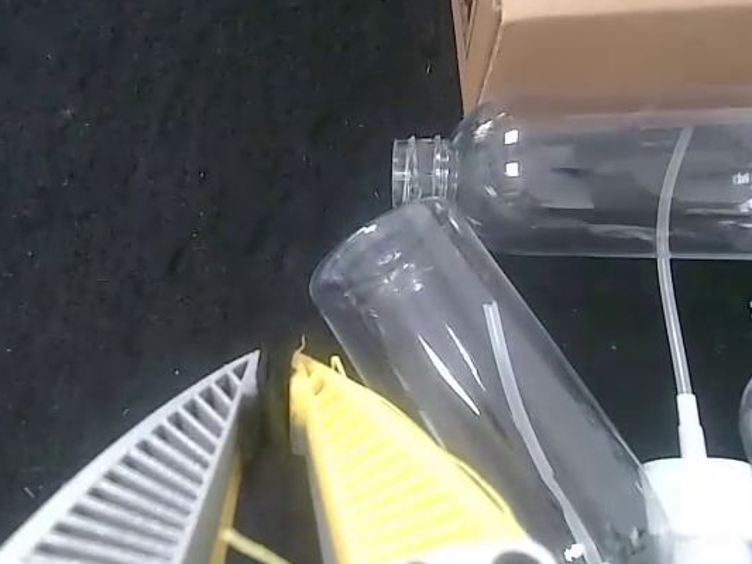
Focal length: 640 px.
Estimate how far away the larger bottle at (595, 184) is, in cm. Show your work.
Real size ≈ 3.4 cm
Endpoints: (594, 254), (596, 117)
Size in the image = sqrt((596 - 594)^2 + (254 - 117)^2) = 137 px
Depth = focal length * real size / size in the image = 640 * 3.4 / 137 = 15.9 cm
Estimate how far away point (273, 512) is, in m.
0.164
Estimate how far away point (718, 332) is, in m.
0.168
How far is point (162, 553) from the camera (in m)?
0.087
